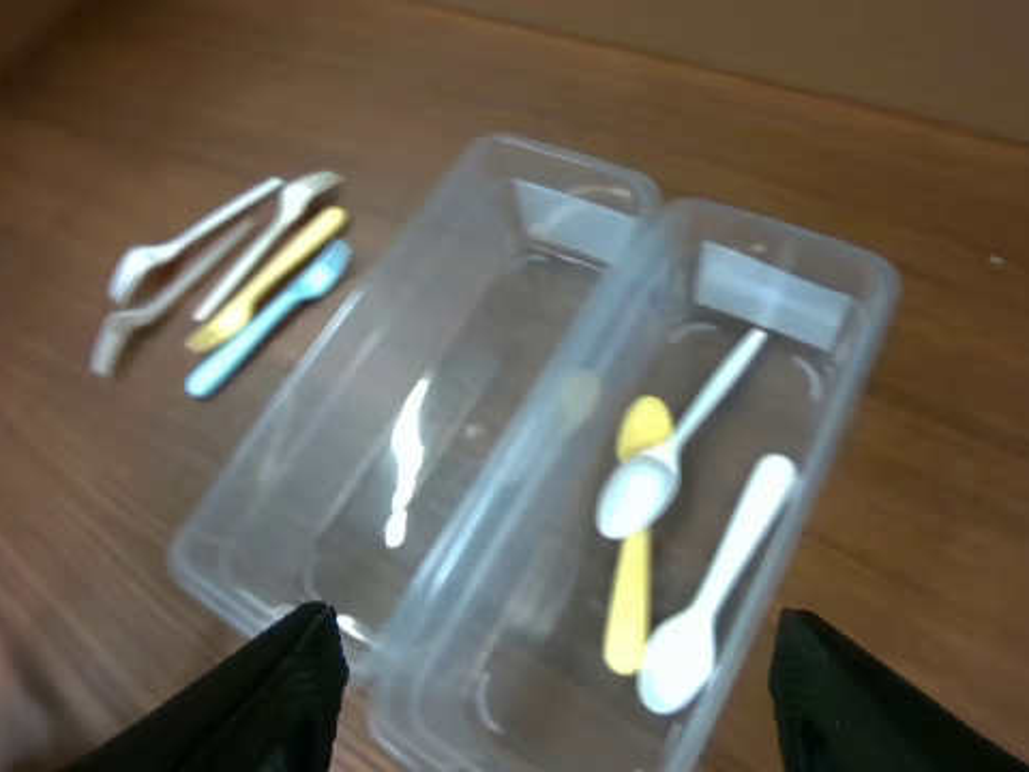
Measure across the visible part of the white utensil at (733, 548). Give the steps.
Actual size ≈ 15.8 cm
Edges: (653, 711), (780, 455)
Size in the image = √((780 - 653)² + (711 - 455)²) = 286 px
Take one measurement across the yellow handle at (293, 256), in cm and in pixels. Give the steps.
Actual size ≈ 10.7 cm
Edges: (247, 303), (342, 208)
Size in the image = √((342 - 247)² + (303 - 208)²) = 134 px
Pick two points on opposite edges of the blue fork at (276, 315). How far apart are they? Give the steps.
Actual size ≈ 15.8 cm
Edges: (191, 394), (349, 249)
Size in the image = √((349 - 191)² + (394 - 249)²) = 214 px
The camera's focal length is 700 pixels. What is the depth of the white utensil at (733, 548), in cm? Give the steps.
Distance from the camera = focal length · actual size / size in the image = 700 · 15.8 / 286 = 38.7 cm
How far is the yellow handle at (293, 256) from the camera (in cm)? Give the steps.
Distance from the camera = focal length · actual size / size in the image = 700 · 10.7 / 134 = 55.9 cm
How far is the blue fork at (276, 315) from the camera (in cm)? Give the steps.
Distance from the camera = focal length · actual size / size in the image = 700 · 15.8 / 214 = 51.7 cm
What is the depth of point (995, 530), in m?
0.38
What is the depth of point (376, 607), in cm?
41.5
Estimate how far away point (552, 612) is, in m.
0.40
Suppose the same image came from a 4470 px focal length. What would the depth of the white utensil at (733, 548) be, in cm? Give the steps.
Distance from the camera = focal length · actual size / size in the image = 4470 · 15.8 / 286 = 246.9 cm
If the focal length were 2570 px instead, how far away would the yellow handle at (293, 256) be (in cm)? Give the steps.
Distance from the camera = focal length · actual size / size in the image = 2570 · 10.7 / 134 = 205.2 cm
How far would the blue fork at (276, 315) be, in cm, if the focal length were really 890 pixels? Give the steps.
Distance from the camera = focal length · actual size / size in the image = 890 · 15.8 / 214 = 65.7 cm
